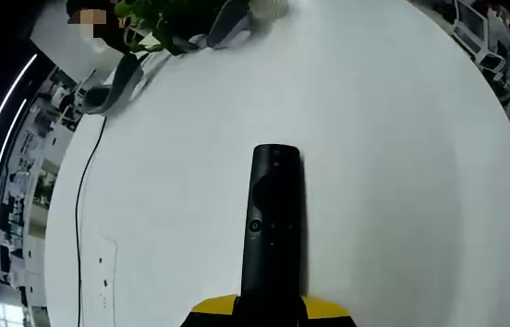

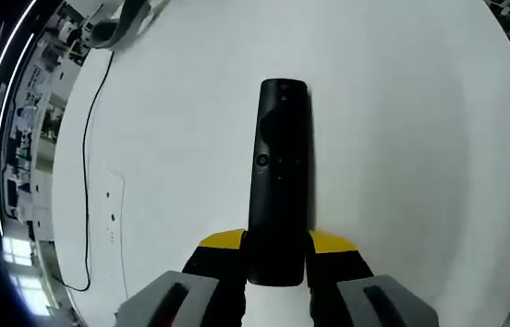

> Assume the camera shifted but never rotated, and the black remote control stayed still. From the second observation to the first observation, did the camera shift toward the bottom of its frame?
No.
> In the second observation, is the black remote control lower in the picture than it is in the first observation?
No.
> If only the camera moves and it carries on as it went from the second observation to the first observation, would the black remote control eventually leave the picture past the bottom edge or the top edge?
The bottom edge.
